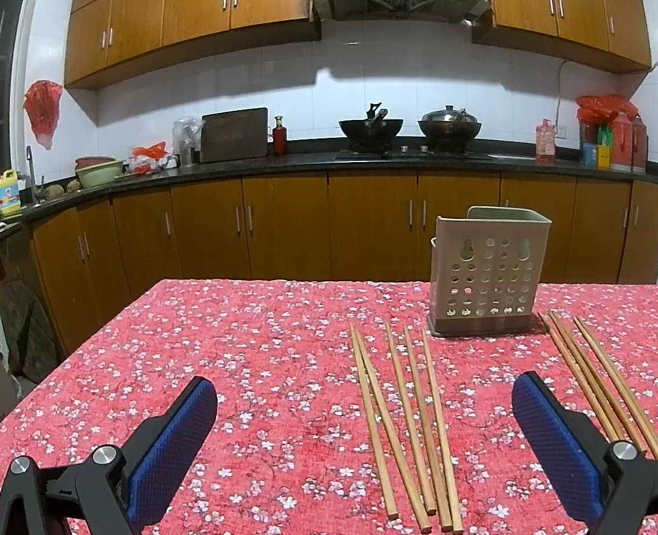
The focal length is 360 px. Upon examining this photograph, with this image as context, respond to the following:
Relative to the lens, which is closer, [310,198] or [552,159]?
[310,198]

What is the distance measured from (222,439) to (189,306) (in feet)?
0.93

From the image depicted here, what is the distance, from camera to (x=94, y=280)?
4.796 feet

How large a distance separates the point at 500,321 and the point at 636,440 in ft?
0.73

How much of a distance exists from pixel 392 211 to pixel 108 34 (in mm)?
1965

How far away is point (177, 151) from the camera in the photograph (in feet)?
6.36

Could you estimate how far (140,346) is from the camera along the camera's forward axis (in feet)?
1.31

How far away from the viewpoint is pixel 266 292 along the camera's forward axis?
1.779ft

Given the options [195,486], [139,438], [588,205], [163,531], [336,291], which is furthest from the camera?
[588,205]

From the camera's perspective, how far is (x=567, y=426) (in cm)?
7.0

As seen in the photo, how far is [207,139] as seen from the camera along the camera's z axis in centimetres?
193.4

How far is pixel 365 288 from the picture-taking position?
1.767 ft

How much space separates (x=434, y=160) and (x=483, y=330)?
1183 millimetres

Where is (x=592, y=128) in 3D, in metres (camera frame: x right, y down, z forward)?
(1.590, -0.880, 1.617)

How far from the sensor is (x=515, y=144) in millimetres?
1824

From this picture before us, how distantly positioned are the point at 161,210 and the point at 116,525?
68.59 inches

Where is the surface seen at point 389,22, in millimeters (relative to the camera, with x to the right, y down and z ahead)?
(310, -1420, 1685)

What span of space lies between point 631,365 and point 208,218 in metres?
1.60

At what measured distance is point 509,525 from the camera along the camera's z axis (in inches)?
6.44

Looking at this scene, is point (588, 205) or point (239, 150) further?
point (239, 150)

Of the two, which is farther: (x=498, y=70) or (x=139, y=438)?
(x=498, y=70)

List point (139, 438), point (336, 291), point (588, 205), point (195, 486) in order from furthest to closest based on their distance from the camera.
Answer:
point (588, 205) → point (336, 291) → point (195, 486) → point (139, 438)

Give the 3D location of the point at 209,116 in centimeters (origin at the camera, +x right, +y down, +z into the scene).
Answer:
(-72.7, -89.4, 190.2)
